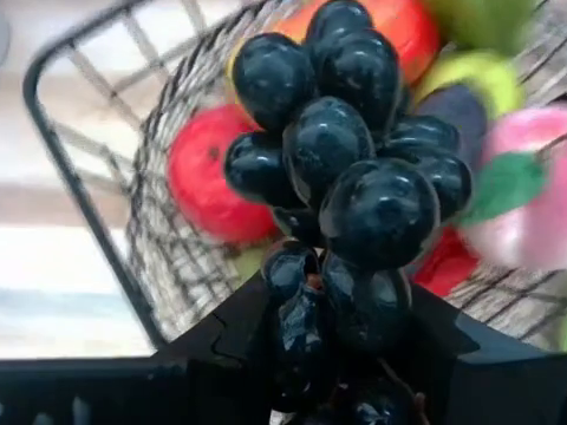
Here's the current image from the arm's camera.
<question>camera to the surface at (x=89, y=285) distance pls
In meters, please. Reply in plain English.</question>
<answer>The camera sees the surface at (x=89, y=285) at a depth of 0.259m.</answer>
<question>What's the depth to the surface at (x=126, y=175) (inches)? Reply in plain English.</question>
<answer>The surface at (x=126, y=175) appears at a camera distance of 11.3in.</answer>
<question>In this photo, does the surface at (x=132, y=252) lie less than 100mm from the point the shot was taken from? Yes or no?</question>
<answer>no</answer>
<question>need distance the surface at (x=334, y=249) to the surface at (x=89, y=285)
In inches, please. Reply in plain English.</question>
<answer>Going straight from the surface at (x=334, y=249) to the surface at (x=89, y=285) covers 9.5in.</answer>
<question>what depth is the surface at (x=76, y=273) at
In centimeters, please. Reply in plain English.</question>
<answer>The surface at (x=76, y=273) appears at a camera distance of 26.3cm.</answer>
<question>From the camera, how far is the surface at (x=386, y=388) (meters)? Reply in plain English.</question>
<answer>The surface at (x=386, y=388) appears at a camera distance of 0.074m.</answer>
